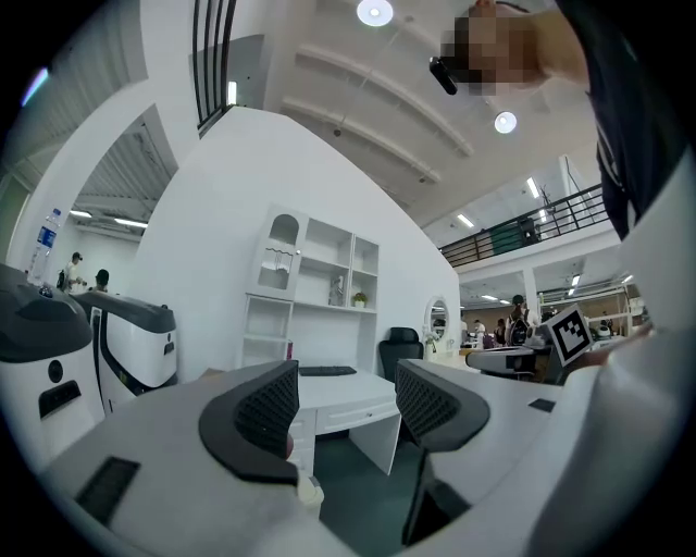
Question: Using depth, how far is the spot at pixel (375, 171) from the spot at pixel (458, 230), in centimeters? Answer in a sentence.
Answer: The spot at pixel (375, 171) and the spot at pixel (458, 230) sit about 415.6 cm from each other.

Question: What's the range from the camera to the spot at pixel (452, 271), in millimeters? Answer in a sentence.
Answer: The spot at pixel (452, 271) has a depth from the camera of 2702 mm.

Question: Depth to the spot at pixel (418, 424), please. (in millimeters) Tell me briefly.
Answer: The spot at pixel (418, 424) sits 63 mm from the camera.

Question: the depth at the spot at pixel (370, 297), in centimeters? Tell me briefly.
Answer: The depth of the spot at pixel (370, 297) is 149.7 cm.

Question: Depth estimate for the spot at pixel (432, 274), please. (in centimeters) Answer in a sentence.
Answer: The spot at pixel (432, 274) lies at roughly 233.9 cm from the camera.

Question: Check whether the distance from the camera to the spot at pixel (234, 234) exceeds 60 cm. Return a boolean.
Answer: true

